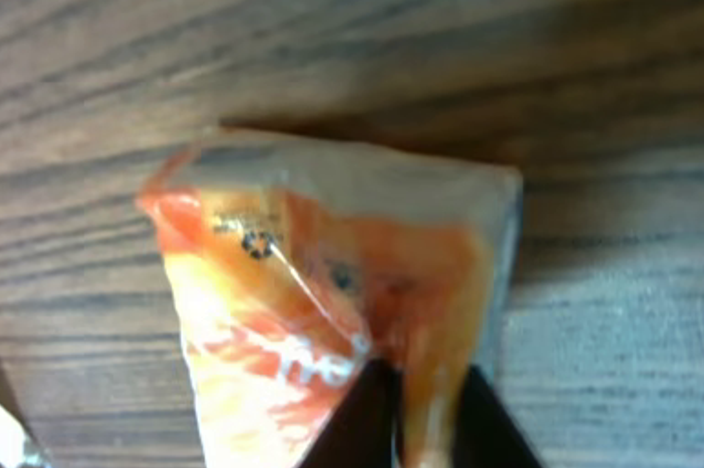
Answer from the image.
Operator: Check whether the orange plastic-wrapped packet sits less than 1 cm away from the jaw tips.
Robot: nope
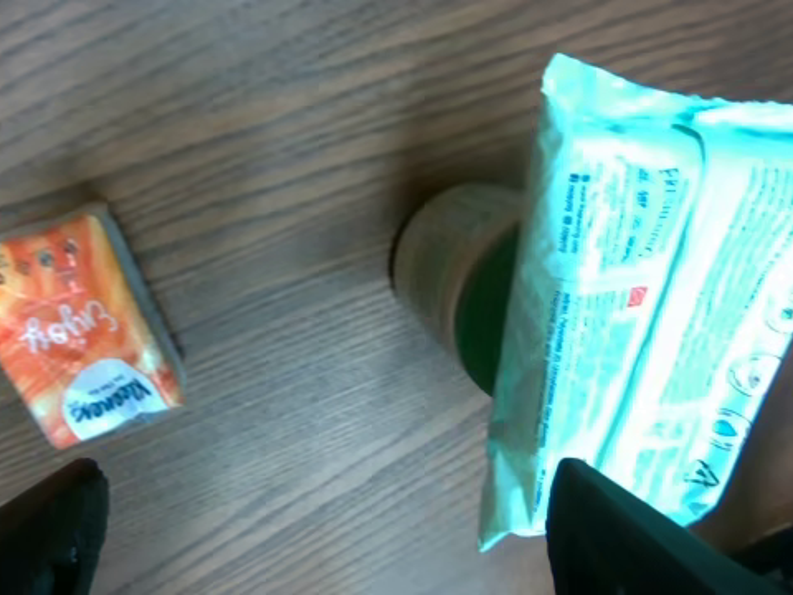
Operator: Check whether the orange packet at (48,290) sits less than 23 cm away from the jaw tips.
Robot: yep
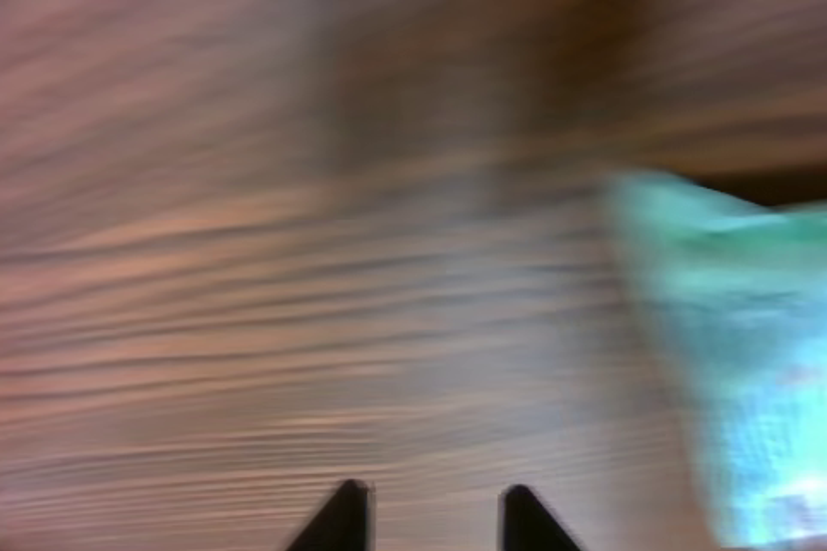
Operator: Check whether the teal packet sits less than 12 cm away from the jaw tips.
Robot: yep
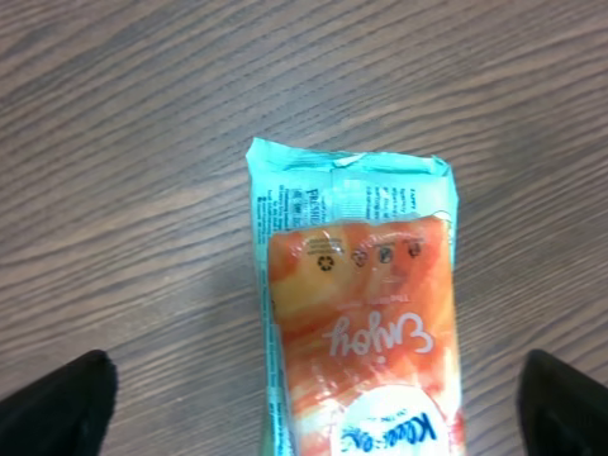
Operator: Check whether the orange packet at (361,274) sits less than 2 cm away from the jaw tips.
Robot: nope
